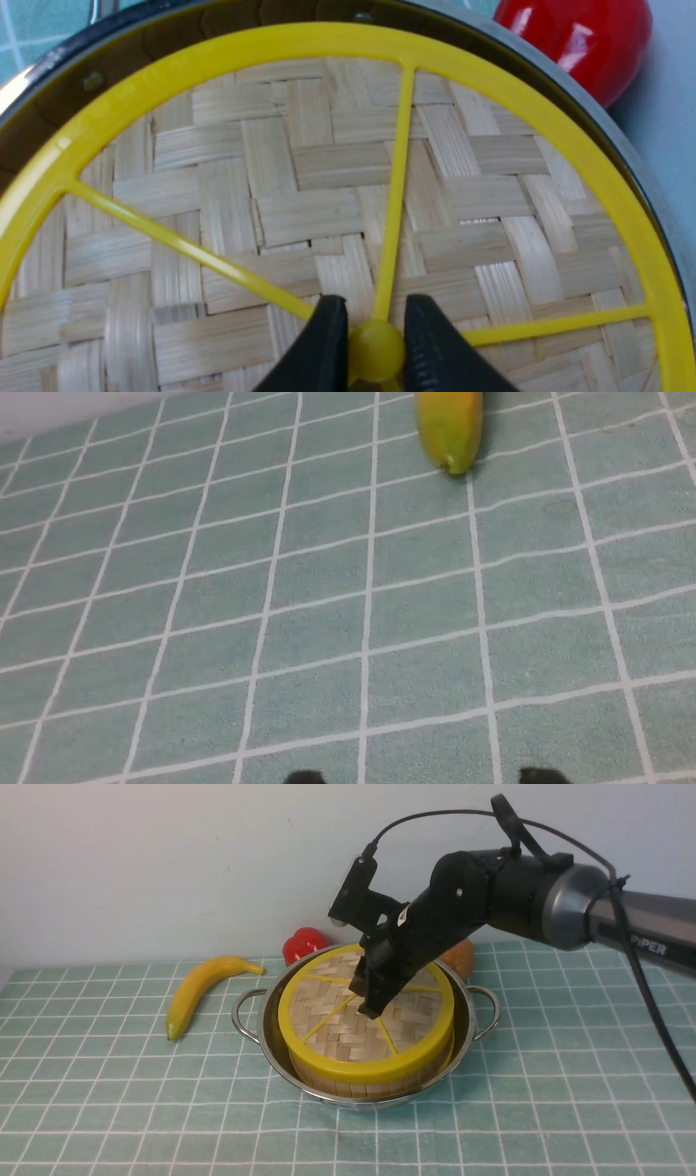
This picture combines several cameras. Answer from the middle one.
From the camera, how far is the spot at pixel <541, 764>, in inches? 11.2 inches
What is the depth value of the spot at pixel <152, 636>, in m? 0.401 metres
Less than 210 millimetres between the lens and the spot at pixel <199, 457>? no
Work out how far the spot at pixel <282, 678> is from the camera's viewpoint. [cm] 35.3 centimetres
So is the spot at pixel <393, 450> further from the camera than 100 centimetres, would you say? no
